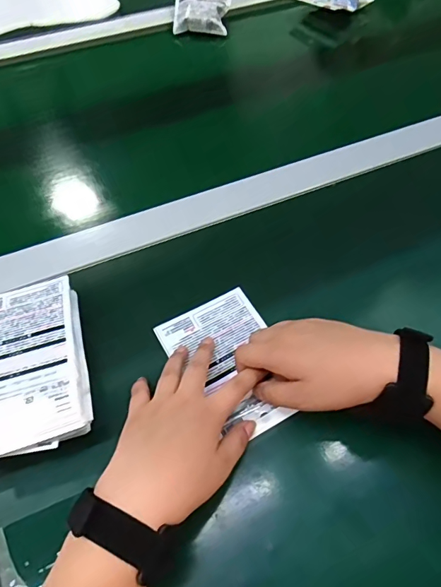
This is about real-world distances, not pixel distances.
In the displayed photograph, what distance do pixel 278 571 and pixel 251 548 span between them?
1.01 inches

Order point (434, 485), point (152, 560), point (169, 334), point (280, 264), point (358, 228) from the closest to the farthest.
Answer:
point (152, 560), point (434, 485), point (169, 334), point (358, 228), point (280, 264)

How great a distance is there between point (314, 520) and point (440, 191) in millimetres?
404

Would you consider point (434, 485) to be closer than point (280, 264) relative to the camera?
Yes

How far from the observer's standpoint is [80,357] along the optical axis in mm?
375

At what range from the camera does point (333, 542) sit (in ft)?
1.090

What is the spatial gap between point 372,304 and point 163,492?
40.3cm

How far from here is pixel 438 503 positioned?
34.6 cm

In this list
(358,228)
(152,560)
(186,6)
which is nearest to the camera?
(152,560)

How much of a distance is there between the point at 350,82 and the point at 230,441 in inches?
43.14

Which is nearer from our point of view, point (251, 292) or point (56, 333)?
point (56, 333)

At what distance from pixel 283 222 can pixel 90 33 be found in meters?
0.482

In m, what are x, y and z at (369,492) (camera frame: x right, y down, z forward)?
(0.121, 0.162, 0.346)

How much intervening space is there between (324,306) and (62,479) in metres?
0.409

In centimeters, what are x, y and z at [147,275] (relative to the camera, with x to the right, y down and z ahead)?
(-11.7, -2.9, 70.4)

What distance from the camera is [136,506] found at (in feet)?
0.881

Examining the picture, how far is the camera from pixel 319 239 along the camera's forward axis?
0.622 metres

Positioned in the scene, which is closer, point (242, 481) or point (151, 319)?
point (242, 481)

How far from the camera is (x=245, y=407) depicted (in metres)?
0.387

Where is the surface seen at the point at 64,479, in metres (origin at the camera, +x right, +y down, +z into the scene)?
(-0.134, 0.161, 0.379)

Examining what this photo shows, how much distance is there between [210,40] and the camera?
0.762 meters

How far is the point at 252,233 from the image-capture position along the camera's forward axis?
673 millimetres

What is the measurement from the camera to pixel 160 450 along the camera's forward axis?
301 mm
